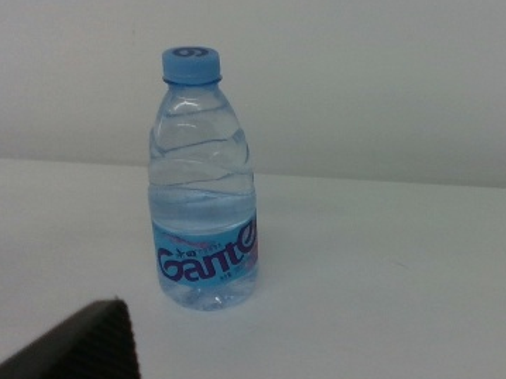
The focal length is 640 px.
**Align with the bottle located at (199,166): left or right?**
I'd say left.

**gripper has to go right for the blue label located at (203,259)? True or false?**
false

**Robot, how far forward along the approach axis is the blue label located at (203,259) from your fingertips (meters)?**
The blue label located at (203,259) is 0.264 m ahead.

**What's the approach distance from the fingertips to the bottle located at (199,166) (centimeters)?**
The bottle located at (199,166) is 26.6 cm ahead.

